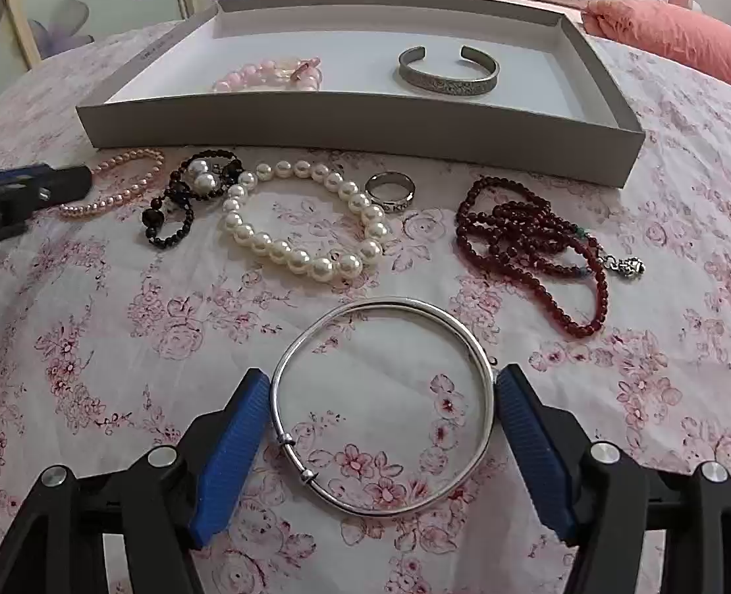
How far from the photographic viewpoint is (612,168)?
16.2 cm

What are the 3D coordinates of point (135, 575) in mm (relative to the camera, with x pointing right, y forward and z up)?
(-36, 45, -45)

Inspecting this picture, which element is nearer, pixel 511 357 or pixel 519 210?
pixel 511 357

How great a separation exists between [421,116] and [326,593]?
0.594 feet

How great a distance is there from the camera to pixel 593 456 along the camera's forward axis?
0.07 meters

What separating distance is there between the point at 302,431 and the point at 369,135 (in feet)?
0.43

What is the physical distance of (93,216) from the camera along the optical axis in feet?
0.59

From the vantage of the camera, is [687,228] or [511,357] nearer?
[511,357]

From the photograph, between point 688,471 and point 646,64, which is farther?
point 646,64

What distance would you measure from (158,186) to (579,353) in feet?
0.69

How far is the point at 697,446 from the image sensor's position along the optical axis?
10.1cm

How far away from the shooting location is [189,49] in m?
0.28

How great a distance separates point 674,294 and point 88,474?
0.24 meters

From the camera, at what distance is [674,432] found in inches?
4.15

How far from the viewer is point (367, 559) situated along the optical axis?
96 mm

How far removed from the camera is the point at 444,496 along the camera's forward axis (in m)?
0.10

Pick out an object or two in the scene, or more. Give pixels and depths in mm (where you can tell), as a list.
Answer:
- silver bangle [382, 409]
- tray [359, 133]: 179 mm

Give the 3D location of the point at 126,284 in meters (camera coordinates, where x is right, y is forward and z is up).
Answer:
(-0.103, 0.153, 0.004)
